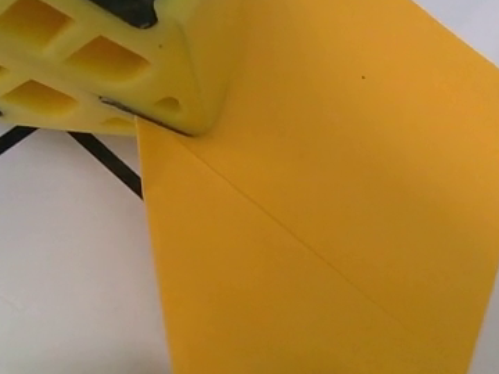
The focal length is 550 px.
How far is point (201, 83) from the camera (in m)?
0.09
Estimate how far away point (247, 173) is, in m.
0.13
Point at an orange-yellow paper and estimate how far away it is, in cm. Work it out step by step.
Position in the image: (331, 227)
Endpoints: (140, 140), (469, 361)
Apparent span = √((469 − 140)² + (361 − 140)²) = 396 px
Physical span ≈ 9.0 cm
Distance from the camera = focal length × physical span / apparent span = 550 × 9.0 / 396 = 12.5 cm
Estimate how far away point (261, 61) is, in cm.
14.8
